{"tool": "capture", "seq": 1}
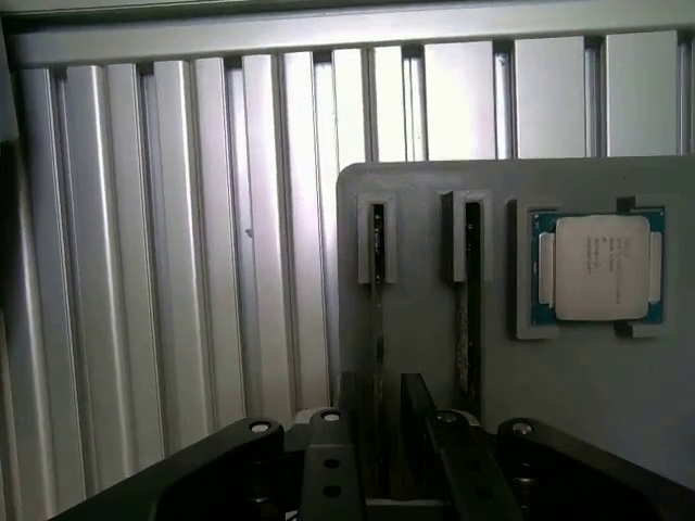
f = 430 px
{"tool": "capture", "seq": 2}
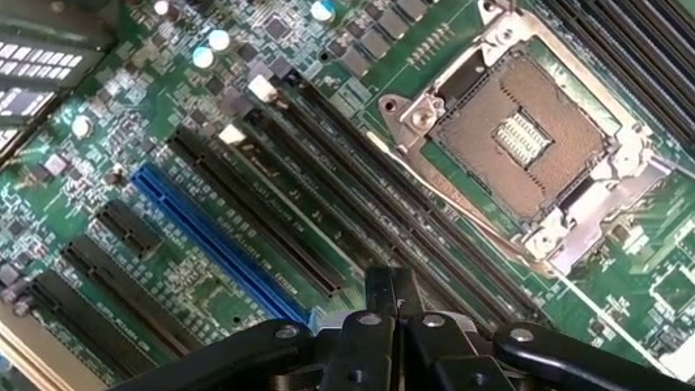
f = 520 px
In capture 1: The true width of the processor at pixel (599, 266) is 52 millimeters.
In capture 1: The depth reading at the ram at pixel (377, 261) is 165 millimeters.
